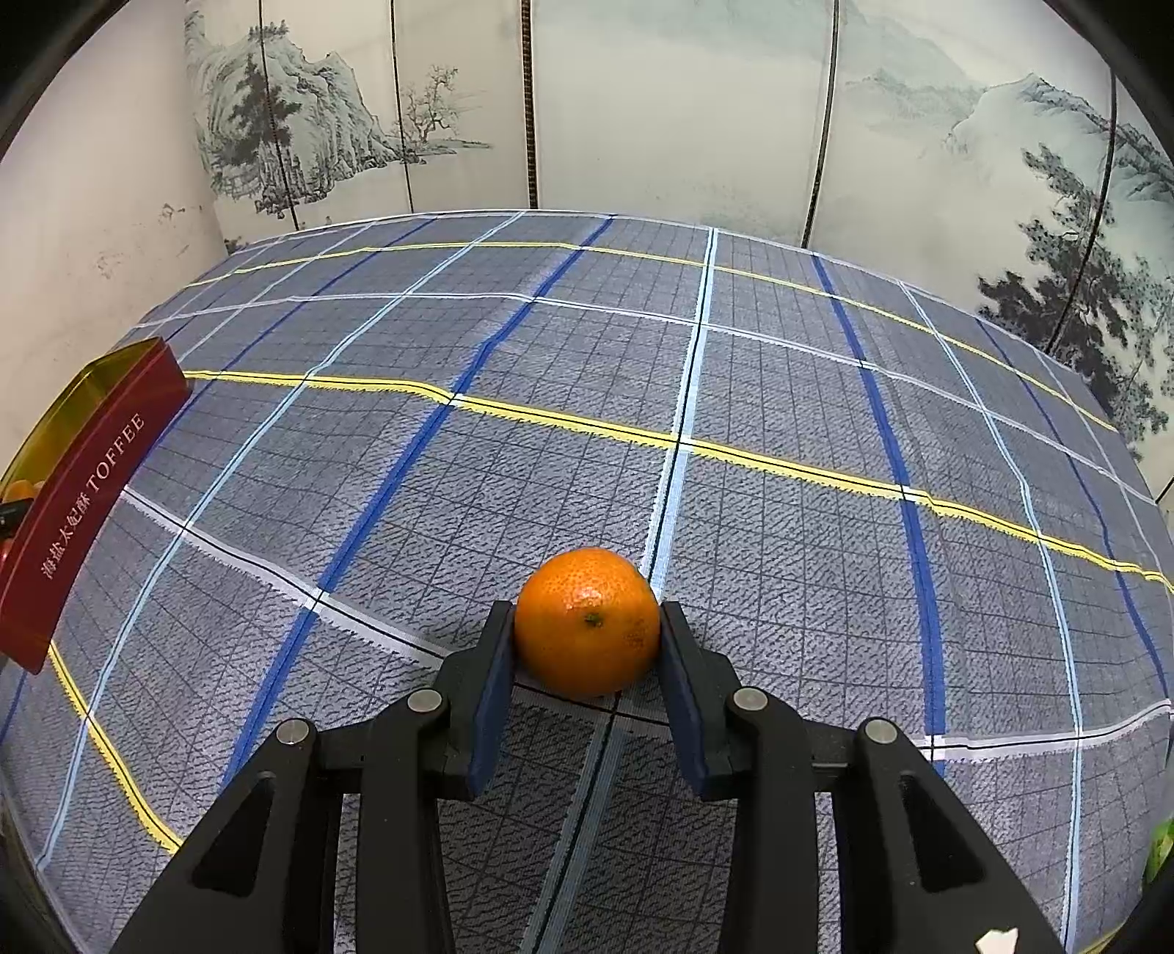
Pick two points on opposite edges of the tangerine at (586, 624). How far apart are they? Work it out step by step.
Actual size ≈ 3.7 cm
Edge pixels: (574, 550), (598, 694)
Size in the image = √((598 − 574)² + (694 − 550)²) = 146 px
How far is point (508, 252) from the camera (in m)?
0.331
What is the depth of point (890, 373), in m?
0.225
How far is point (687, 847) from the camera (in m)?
0.087
